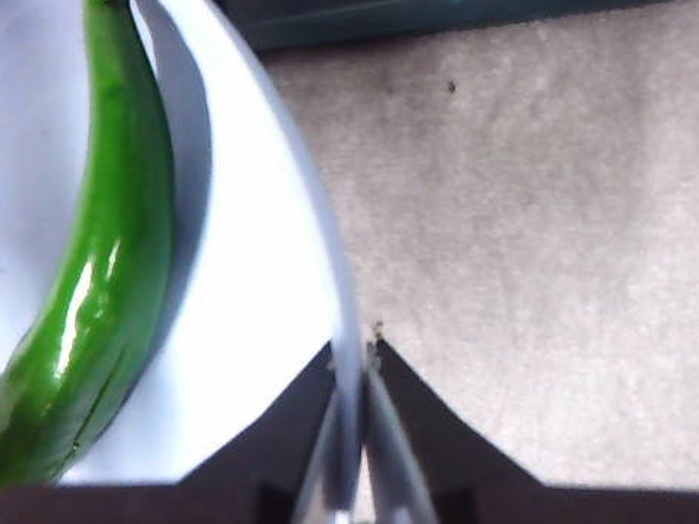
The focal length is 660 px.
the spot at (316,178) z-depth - 11.0 cm
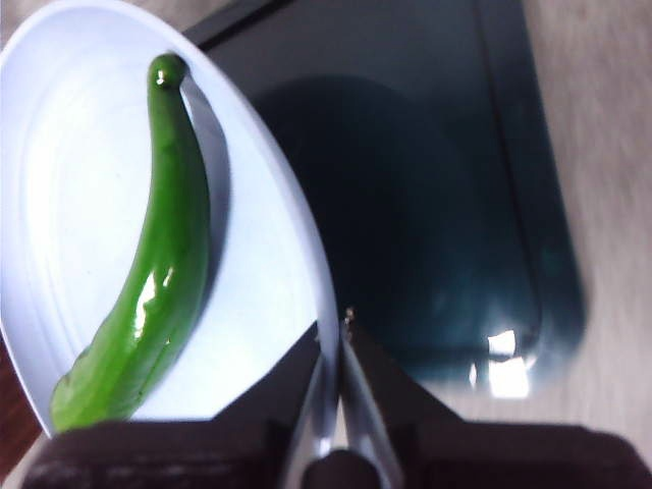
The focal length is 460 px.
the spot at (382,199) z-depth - 17.5 cm
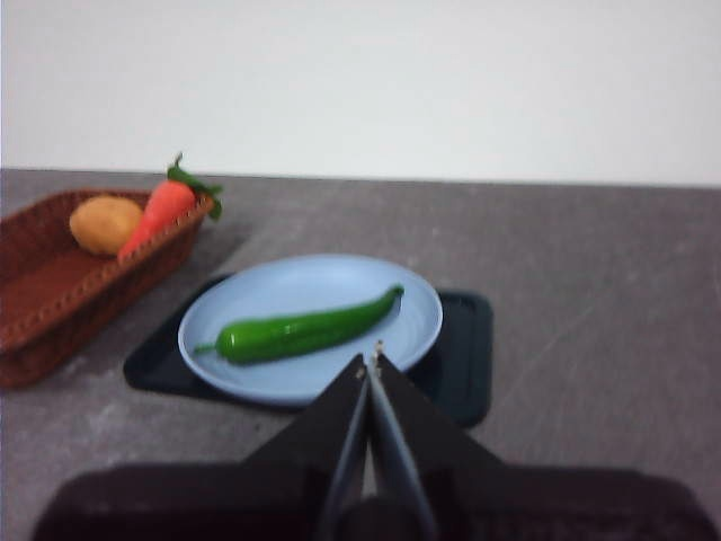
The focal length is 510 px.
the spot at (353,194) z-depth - 72.9 cm
